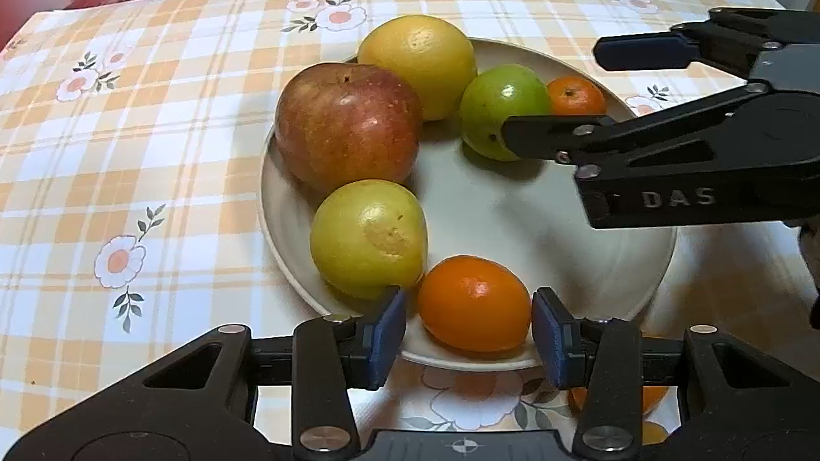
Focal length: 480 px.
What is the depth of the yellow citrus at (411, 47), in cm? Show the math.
Actual size ≈ 5.4 cm
Edge pixels: (383, 23), (463, 93)
Size in the image = √((463 - 383)² + (93 - 23)²) = 106 px
Depth = focal length · actual size / size in the image = 480 · 5.4 / 106 = 24.5 cm
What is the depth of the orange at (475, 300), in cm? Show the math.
Actual size ≈ 3.5 cm
Edge pixels: (462, 355), (485, 259)
Size in the image = √((485 - 462)² + (355 - 259)²) = 99 px
Depth = focal length · actual size / size in the image = 480 · 3.5 / 99 = 17.0 cm
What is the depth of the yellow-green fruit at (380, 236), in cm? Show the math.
Actual size ≈ 4.5 cm
Edge pixels: (312, 259), (425, 221)
Size in the image = √((425 - 312)² + (259 - 221)²) = 119 px
Depth = focal length · actual size / size in the image = 480 · 4.5 / 119 = 18.2 cm
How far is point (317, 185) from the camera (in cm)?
19.5
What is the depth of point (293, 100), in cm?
18.9
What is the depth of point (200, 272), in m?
0.20
